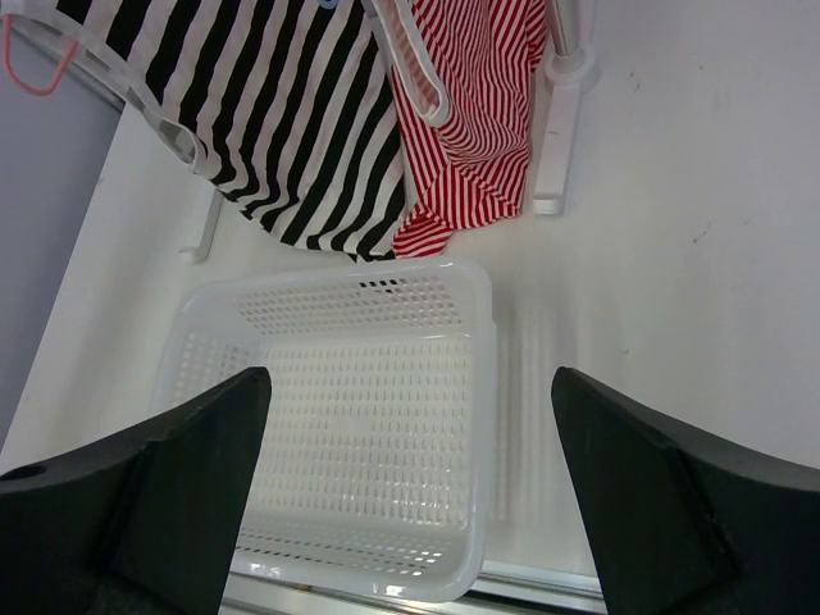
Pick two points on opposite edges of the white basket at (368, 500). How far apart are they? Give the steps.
True size ≈ 26.6 cm
Opposite edges: (325, 270), (325, 586)
Size in the image = 586 - 270 = 316 px
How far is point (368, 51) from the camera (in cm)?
62.2
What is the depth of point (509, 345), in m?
0.487
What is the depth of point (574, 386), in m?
0.131
